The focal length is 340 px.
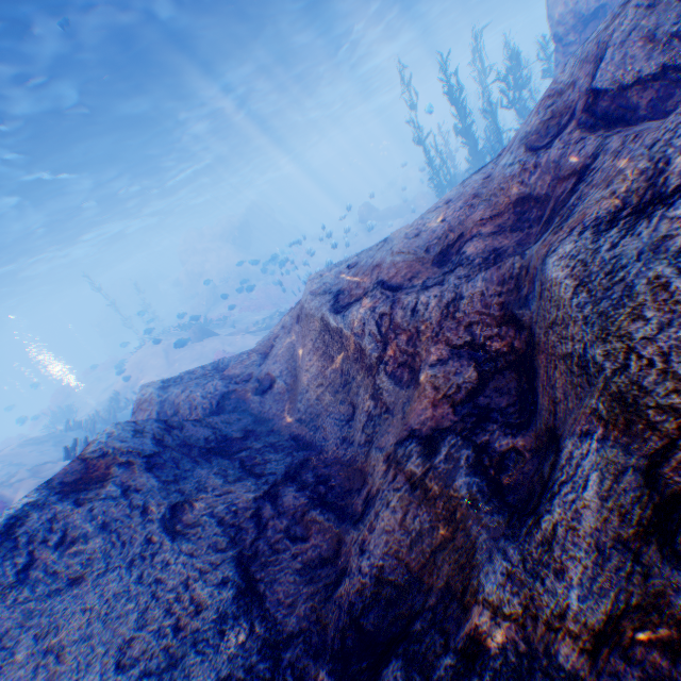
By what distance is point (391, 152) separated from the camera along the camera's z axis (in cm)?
6788

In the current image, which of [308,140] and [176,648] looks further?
[308,140]

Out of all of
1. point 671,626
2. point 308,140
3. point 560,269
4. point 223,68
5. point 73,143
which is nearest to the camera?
point 671,626

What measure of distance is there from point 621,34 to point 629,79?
45cm

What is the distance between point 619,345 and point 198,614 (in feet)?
11.3

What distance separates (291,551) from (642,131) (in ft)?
14.5

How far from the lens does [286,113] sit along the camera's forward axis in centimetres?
2845

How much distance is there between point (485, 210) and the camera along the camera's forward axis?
3.96 meters

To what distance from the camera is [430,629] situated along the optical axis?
1984 millimetres

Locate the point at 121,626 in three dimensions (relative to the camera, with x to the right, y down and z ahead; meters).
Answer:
(-1.74, 2.27, 2.71)

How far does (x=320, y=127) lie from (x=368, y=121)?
21.3 metres

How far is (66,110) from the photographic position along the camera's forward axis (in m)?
13.1

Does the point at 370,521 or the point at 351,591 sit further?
the point at 370,521

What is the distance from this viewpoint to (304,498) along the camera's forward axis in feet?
11.5

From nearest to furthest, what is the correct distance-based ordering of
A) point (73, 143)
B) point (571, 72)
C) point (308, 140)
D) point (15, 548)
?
point (15, 548), point (571, 72), point (73, 143), point (308, 140)

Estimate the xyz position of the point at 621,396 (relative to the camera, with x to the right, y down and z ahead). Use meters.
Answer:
(1.45, 0.29, 1.75)

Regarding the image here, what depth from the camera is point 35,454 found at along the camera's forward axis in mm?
13352

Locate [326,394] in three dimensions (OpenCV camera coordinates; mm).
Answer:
(-191, 714, 4523)

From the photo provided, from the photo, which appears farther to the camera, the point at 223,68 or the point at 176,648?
the point at 223,68

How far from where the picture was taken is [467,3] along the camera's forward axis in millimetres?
27297

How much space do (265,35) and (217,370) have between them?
1722 centimetres

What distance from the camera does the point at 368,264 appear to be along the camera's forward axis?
4980 millimetres

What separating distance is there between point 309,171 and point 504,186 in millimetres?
85063
